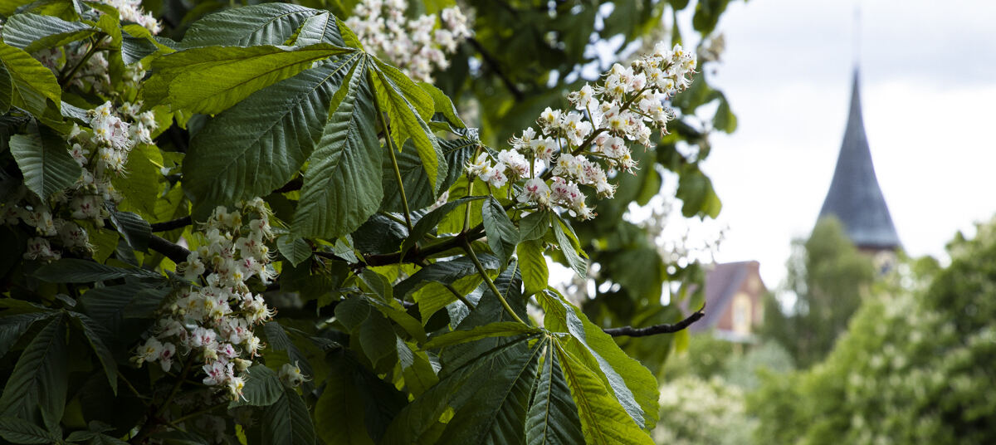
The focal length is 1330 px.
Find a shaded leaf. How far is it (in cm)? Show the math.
Pixel: (343, 168)
Opposite edges: (324, 237), (364, 60)
Size in pixels = sqrt((364 - 324)^2 + (237 - 60)^2) = 181 px
Actual size ≈ 13.8 cm
Depth = focal length * actual size / size in pixels = 1330 * 13.8 / 181 = 101.4 cm
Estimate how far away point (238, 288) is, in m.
1.078
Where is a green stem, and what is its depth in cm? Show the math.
Pixel: (395, 170)
Opposite edges: (378, 110), (410, 232)
Size in pixels = sqrt((410 - 378)^2 + (232 - 110)^2) = 126 px
Actual size ≈ 10.4 cm
Depth = focal length * actual size / size in pixels = 1330 * 10.4 / 126 = 109.8 cm
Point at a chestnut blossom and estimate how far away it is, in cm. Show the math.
Pixel: (592, 134)
Opposite edges: (492, 184), (695, 59)
Size in pixels = sqrt((695 - 492)^2 + (184 - 59)^2) = 238 px
Actual size ≈ 20.4 cm
Depth = focal length * actual size / size in pixels = 1330 * 20.4 / 238 = 114.0 cm
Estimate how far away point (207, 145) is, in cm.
98.6
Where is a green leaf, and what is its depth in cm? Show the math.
Pixel: (228, 73)
Opposite edges: (150, 89), (348, 51)
Size in pixels = sqrt((348 - 150)^2 + (89 - 51)^2) = 202 px
Actual size ≈ 15.4 cm
Depth = focal length * actual size / size in pixels = 1330 * 15.4 / 202 = 101.4 cm
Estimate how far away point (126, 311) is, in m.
1.060
